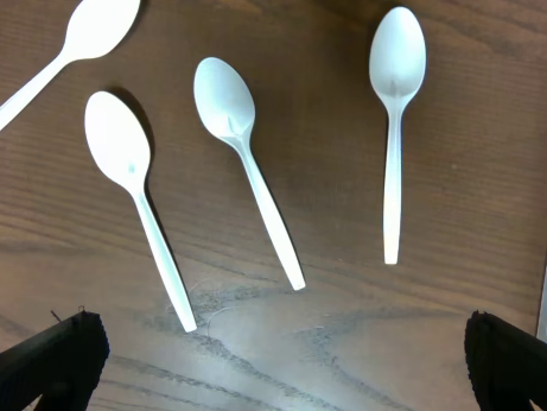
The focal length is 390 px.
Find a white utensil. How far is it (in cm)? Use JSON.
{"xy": [105, 13], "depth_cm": 25.4}
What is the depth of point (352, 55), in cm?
26.5
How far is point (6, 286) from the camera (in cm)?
26.2
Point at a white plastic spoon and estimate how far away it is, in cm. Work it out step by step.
Position in the image: (398, 52)
Edges: (397, 7), (397, 260)
Span in pixels = 260 - 7 = 253 px
True span ≈ 16.7 cm
Distance = focal length · true span / span in pixels = 390 · 16.7 / 253 = 25.7 cm
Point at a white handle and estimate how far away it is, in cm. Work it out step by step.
Position in the image: (163, 255)
Edges: (138, 195), (192, 331)
Span in pixels = √((192 - 138)² + (331 - 195)²) = 146 px
True span ≈ 9.9 cm
Distance = focal length · true span / span in pixels = 390 · 9.9 / 146 = 26.4 cm
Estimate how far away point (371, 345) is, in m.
0.26
